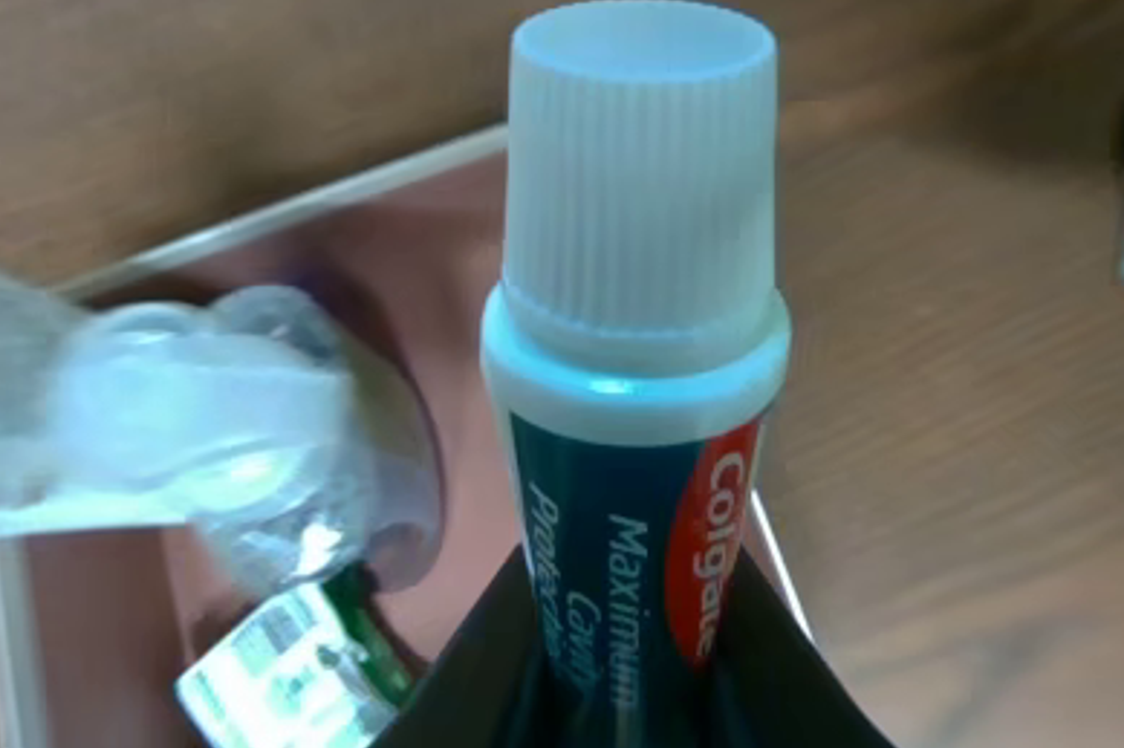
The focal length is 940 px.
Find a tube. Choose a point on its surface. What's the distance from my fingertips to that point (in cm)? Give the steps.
Where the fingertips would meet: pixel (599, 585), depth ≈ 9.5 cm
Tube: pixel (637, 333), depth ≈ 5.5 cm
Forward = object depth - fingertip depth = 5.5 - 9.5 = -4.0 cm
Right of the fingertips ≈ 0.3 cm
Down from the fingertips ≈ -2.9 cm
Total distance = √(forward² + right² + down²) = √((-4.0)² + 0.3² + (-2.9)²) = 4.9 cm
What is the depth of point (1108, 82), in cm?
35.4
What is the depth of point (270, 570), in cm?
22.5
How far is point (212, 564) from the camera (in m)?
0.320
